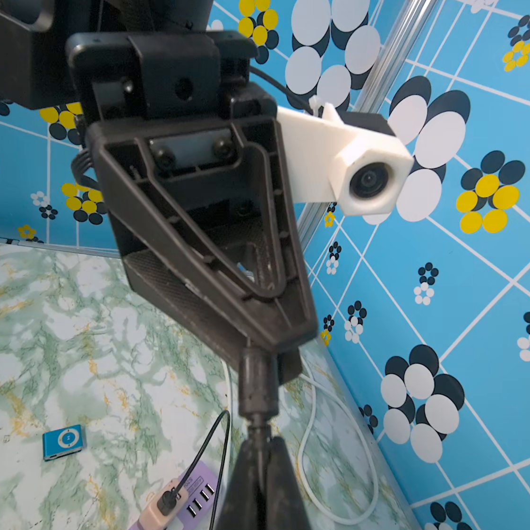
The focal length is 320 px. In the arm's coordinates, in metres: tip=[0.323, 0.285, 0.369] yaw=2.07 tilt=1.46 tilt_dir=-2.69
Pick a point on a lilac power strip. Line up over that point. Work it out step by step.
Lilac power strip: pixel (182, 526)
Where the gripper would land: (250, 458)
Offset right in the picture ≈ 0.065 m (measured in the arm's xy plane; from this camera angle, the point appears left of the landing spot)
Offset up in the picture ≈ 0.106 m (measured in the arm's xy plane; from this camera angle, the point appears below the landing spot)
Picture right, in the arm's axes = (cos(yaw), sin(yaw)) = (cos(2.07), sin(2.07)) = (-0.479, 0.878)
Picture up, in the arm's axes = (-sin(yaw), cos(yaw)) = (-0.878, -0.479)
Move = offset right × picture right + offset up × picture up = 0.065 × (-0.479, 0.878) + 0.106 × (-0.878, -0.479) = (-0.124, 0.006) m
New position = tip + move = (0.323, 0.285) + (-0.124, 0.006) = (0.199, 0.291) m
Length of the move = √((-0.124)² + 0.006²) = 0.124 m
Lined up before moving (within 0.02 m)? 0.124 ≥ 0.02, so no
